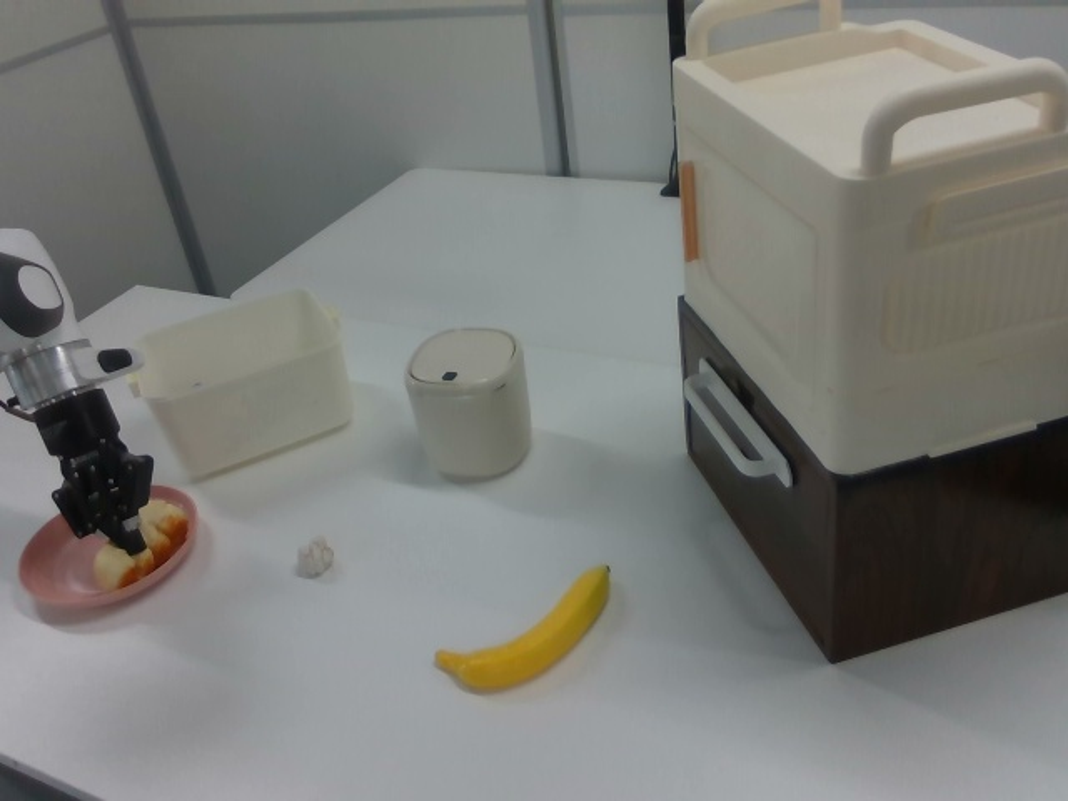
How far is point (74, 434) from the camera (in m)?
1.044
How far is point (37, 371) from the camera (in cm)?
103.1
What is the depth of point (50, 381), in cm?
103.3
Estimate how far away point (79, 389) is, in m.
1.057
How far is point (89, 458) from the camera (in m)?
1.071
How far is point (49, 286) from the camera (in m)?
1.007
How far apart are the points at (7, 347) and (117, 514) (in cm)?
20.8
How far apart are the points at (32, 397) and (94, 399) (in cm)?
5.8
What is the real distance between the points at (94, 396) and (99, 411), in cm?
1.7
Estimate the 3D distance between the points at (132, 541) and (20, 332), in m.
0.252
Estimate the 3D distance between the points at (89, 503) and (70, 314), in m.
0.201
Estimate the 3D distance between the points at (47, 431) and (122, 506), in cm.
10.8
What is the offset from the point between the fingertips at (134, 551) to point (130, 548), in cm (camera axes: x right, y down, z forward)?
0.2, -0.6, -1.4
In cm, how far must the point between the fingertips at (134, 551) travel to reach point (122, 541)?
1.7
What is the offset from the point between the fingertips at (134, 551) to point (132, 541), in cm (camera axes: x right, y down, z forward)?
0.3, -1.2, -1.1
